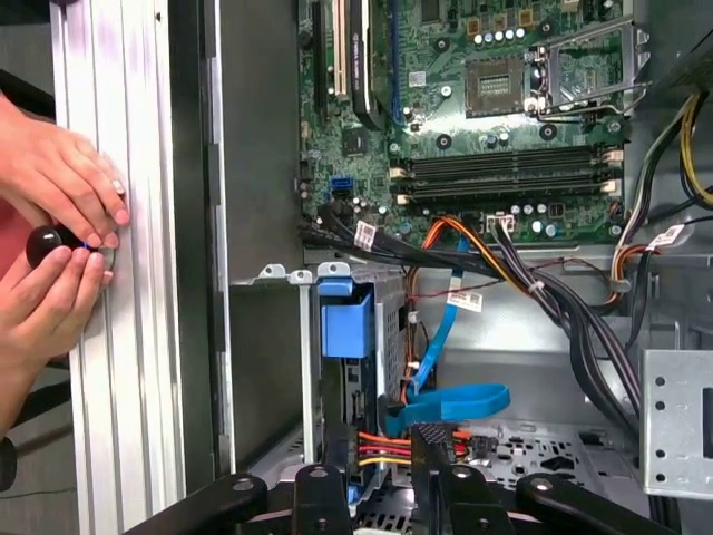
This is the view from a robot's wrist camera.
> dist pixel <665, 301> to the ribbed aluminium table at <123, 367>? Answer in centimetres. Answer in a sentence.
The segment joining pixel <665, 301> and the ribbed aluminium table at <123, 367> has a length of 48.3 centimeters.
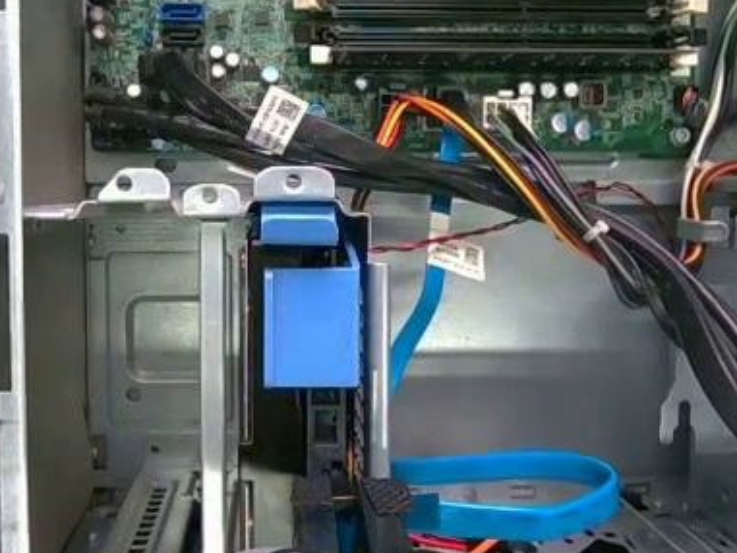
> dist the disk at <312, 306> to pixel <567, 521>? Answer in centimetres. Answer in a sentence.
The segment joining the disk at <312, 306> and pixel <567, 521> has a length of 7.2 centimeters.
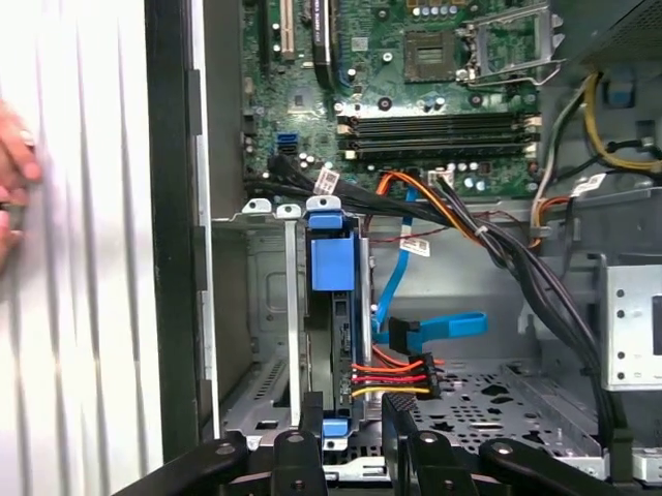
> dist the drive cage at <259, 311> to pixel <567, 471>? Answer in centimetres. Answer in a sentence.
The segment joining the drive cage at <259, 311> and pixel <567, 471> has a length of 29.4 centimeters.
